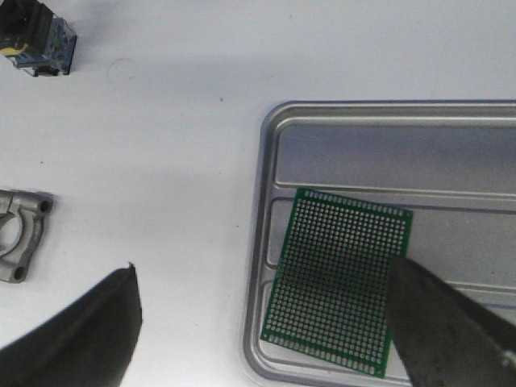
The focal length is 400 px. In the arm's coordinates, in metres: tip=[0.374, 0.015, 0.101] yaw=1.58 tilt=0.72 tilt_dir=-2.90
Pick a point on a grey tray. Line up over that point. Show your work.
Grey tray: pixel (439, 160)
Spot straight below the gripper: (301, 305)
Offset right in the image: about 0.077 m
Offset up in the image: about 0.070 m
Image right, in the arm's axes = (cos(yaw), sin(yaw)) = (cos(1.58), sin(1.58)) = (-0.009, 1.000)
Image up, in the arm's axes = (-sin(yaw), cos(yaw)) = (-1.000, -0.009)
Move = offset right * image right + offset up * image up = 0.077 * (-0.009, 1.000) + 0.070 * (-1.000, -0.009) = (-0.071, 0.076) m
New position = tip + move = (0.374, 0.015) + (-0.071, 0.076) = (0.303, 0.091) m
Length of the move = sqrt((-0.071)^2 + 0.076^2) = 0.104 m
Lined up to begin with (within 0.02 m)? 0.104 >= 0.02, so no
